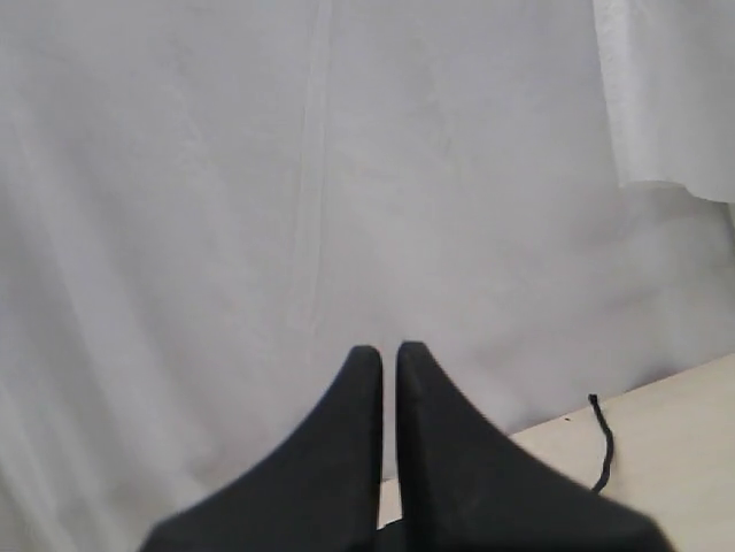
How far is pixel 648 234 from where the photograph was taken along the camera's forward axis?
2.336 ft

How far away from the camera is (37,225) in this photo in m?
0.741

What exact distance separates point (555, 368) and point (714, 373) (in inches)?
7.24

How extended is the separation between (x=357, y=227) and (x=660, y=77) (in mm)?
376

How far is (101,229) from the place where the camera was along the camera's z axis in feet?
2.423

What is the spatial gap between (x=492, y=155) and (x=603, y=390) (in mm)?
335

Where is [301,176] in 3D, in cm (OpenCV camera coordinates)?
(-8.3, -9.7, 72.1)

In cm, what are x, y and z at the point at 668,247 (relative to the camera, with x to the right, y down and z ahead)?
(37.8, -0.6, 71.3)

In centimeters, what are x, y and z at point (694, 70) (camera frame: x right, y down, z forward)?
(34.4, -19.1, 60.0)

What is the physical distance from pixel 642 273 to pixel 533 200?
16.5 centimetres

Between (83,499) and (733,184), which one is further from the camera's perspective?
(83,499)

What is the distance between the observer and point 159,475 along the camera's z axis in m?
0.777

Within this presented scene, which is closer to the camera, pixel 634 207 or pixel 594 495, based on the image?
pixel 594 495

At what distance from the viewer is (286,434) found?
30.05 inches

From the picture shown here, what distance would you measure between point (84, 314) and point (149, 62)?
337mm

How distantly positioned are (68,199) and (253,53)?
30.3cm

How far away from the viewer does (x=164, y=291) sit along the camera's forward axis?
745mm

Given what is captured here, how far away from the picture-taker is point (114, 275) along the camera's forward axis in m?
0.745

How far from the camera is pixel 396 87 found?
0.702 m

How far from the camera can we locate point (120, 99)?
0.719 m

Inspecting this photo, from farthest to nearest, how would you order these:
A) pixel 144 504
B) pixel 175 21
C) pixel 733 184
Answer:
pixel 144 504 → pixel 175 21 → pixel 733 184

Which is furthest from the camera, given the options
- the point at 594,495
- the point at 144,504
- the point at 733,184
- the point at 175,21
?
the point at 144,504
